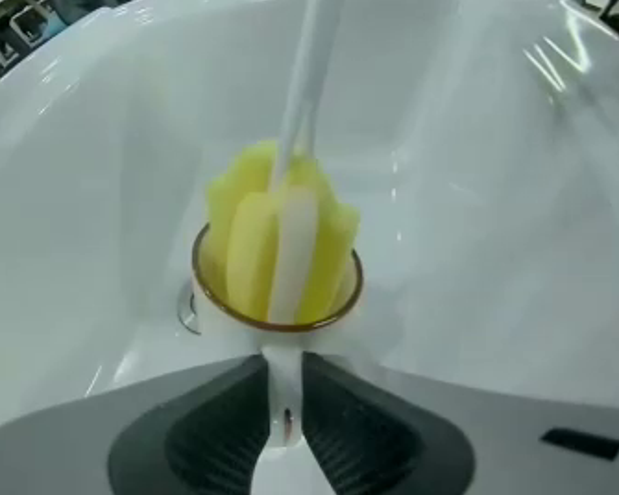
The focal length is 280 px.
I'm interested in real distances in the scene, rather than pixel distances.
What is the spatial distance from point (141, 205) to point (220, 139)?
10.8 cm

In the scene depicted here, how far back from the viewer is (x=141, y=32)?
0.19 meters

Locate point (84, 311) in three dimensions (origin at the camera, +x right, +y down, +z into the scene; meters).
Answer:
(-0.173, 0.053, 0.176)

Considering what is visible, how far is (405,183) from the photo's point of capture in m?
0.24

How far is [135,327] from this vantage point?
0.690 feet

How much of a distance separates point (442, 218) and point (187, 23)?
0.895 feet

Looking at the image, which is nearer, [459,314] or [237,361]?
[237,361]

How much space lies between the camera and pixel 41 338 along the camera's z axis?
14.2 cm

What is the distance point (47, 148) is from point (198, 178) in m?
0.15

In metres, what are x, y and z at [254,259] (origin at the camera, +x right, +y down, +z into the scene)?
(-0.020, 0.004, 0.098)

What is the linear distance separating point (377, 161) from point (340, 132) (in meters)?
0.04

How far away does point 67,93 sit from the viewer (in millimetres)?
146

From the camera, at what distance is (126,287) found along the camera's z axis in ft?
0.69

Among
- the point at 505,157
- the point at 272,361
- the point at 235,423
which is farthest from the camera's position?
the point at 505,157

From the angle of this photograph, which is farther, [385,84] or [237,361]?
[385,84]

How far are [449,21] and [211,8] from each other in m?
0.19

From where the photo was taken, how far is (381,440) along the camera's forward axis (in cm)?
6.8

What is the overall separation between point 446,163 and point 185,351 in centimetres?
25.6

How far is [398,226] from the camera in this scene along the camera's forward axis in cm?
23.4

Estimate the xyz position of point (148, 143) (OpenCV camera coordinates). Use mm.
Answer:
(-151, -97, 225)

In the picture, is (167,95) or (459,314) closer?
(459,314)

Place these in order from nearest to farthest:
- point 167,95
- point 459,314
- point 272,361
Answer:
point 272,361 < point 459,314 < point 167,95

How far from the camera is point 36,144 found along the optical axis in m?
0.13
